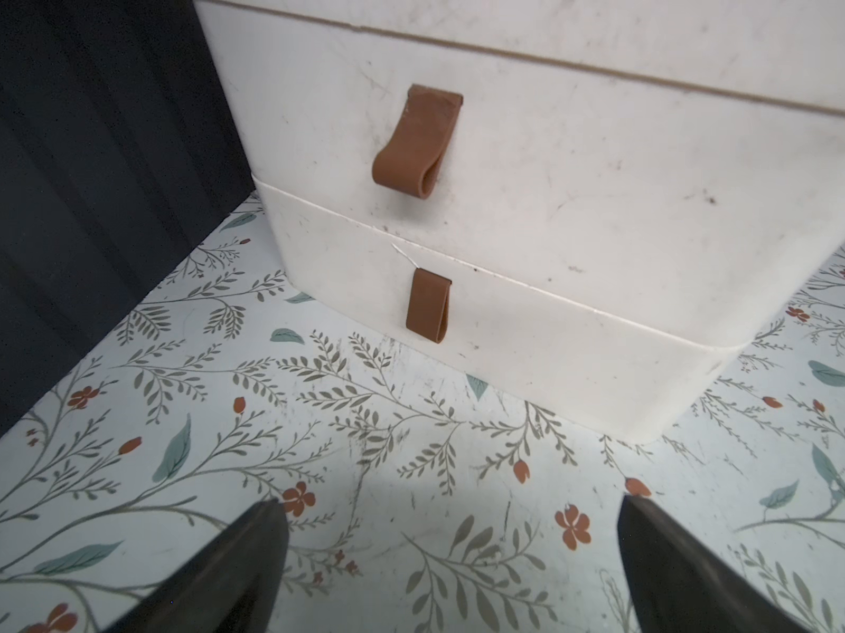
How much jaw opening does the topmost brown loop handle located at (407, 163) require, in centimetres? 2.0 cm, roughly.
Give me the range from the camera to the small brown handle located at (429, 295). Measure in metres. Looks like 0.184 m.
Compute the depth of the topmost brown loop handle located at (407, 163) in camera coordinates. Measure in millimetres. Estimated at 123 mm.
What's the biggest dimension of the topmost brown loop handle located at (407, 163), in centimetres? Somewhere around 3.6 cm.
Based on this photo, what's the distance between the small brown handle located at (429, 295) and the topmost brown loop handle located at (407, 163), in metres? I get 0.073 m.
